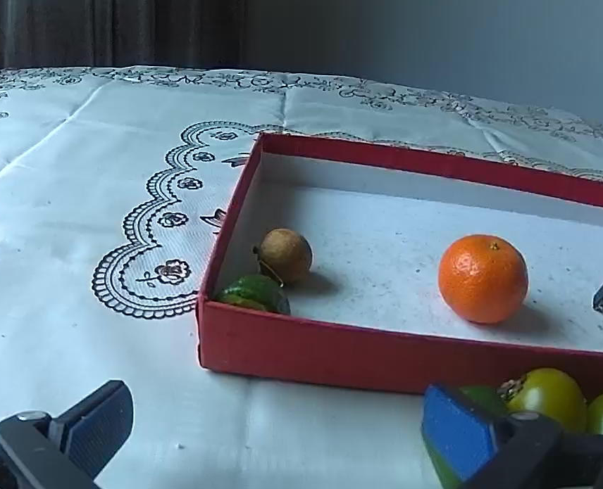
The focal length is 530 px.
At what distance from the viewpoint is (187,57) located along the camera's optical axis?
3.994ft

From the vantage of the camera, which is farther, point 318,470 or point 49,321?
point 49,321

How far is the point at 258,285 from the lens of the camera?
201 mm

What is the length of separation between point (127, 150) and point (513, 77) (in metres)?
1.034

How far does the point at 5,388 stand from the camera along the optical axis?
176 mm

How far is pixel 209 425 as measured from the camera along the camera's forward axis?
0.177 meters

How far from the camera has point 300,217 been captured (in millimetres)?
314

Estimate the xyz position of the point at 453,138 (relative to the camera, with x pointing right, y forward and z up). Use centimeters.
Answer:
(15.0, 49.7, 10.5)

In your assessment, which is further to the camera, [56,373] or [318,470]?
[56,373]

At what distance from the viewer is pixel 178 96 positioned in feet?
1.696

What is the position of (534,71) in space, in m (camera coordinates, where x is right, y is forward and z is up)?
(0.550, 1.108, 0.410)

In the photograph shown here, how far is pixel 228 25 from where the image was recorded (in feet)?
4.253

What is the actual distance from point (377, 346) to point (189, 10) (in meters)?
1.186

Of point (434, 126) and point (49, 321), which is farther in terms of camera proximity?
point (434, 126)

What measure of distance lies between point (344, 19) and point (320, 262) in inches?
43.32

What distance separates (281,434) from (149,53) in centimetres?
99.3

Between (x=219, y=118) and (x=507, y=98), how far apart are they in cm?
92.5

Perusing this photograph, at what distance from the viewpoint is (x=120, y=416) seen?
0.126 metres

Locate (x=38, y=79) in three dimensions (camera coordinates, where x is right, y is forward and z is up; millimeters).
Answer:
(-317, 560, 204)

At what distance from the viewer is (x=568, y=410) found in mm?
162

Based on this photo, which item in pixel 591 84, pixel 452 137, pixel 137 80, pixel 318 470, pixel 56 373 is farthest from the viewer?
pixel 591 84

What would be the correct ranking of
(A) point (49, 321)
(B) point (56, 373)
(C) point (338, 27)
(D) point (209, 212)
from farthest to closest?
1. (C) point (338, 27)
2. (D) point (209, 212)
3. (A) point (49, 321)
4. (B) point (56, 373)

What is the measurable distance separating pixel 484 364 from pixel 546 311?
9.6 centimetres
